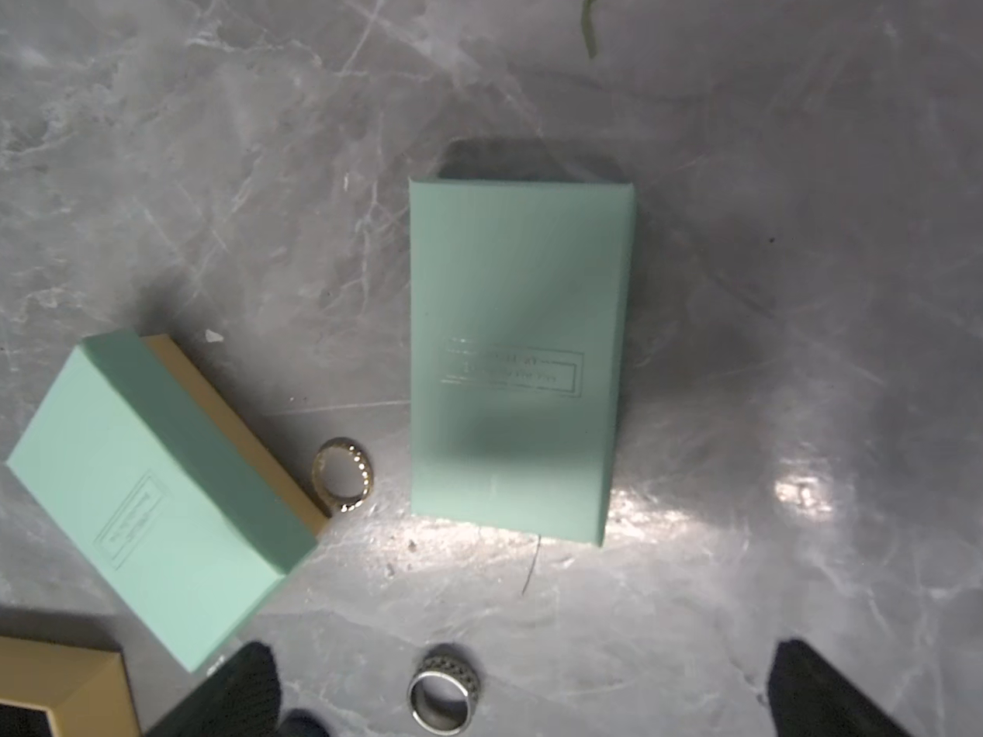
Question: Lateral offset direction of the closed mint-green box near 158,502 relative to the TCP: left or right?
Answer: Easy: left.

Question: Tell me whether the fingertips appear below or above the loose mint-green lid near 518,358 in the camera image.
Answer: In the camera image, the fingertips are below the loose mint-green lid near 518,358.

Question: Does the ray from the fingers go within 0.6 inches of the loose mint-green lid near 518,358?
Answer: No

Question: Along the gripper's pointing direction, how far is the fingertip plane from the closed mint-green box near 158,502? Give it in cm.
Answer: Estimated 5.0 centimeters.

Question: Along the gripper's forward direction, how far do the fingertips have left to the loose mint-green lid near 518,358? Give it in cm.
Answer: Roughly 5.1 centimeters.

